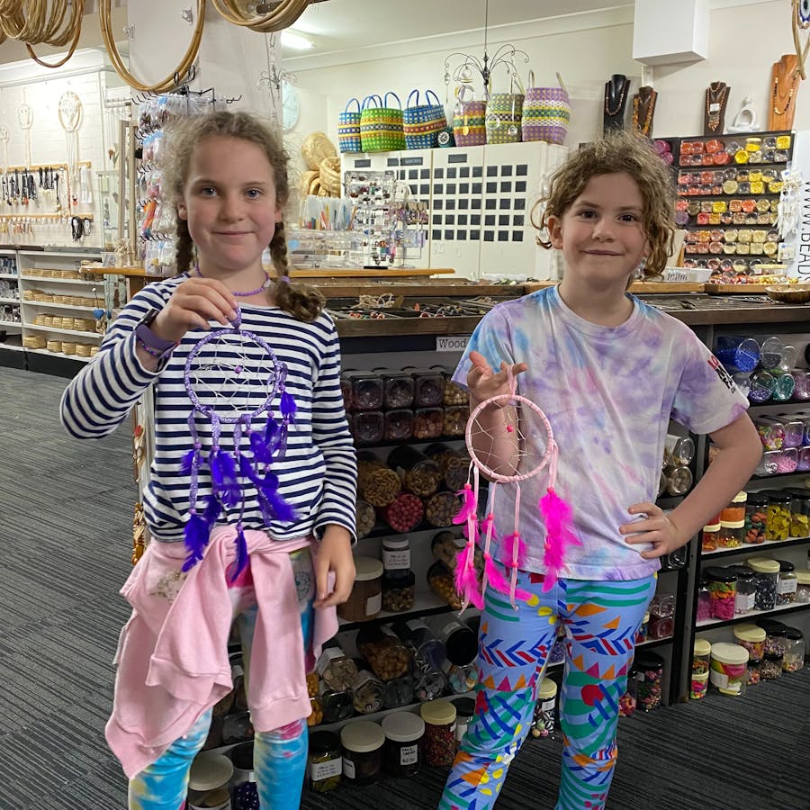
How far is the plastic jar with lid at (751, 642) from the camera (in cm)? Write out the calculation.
Edges: (751, 624), (751, 660)
True span ~ 13.0 cm
Span in pixels = 660 - 624 = 36 px
Focal length ~ 790 px
Depth = focal length * true span / span in pixels = 790 * 13.0 / 36 = 285.3 cm
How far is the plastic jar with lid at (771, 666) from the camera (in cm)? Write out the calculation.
Edges: (772, 656), (772, 680)
True span ~ 8.4 cm
Span in pixels = 680 - 656 = 24 px
Depth = focal length * true span / span in pixels = 790 * 8.4 / 24 = 276.5 cm
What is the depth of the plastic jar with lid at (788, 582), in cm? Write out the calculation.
Edges: (787, 561), (786, 604)
True span ~ 15.9 cm
Span in pixels = sqrt((787 - 786)**2 + (604 - 561)**2) = 43 px
Depth = focal length * true span / span in pixels = 790 * 15.9 / 43 = 292.1 cm
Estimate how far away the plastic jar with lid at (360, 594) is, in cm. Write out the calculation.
Edges: (373, 557), (352, 622)
True span ~ 19.0 cm
Span in pixels = sqrt((373 - 352)**2 + (622 - 557)**2) = 68 px
Depth = focal length * true span / span in pixels = 790 * 19.0 / 68 = 220.7 cm
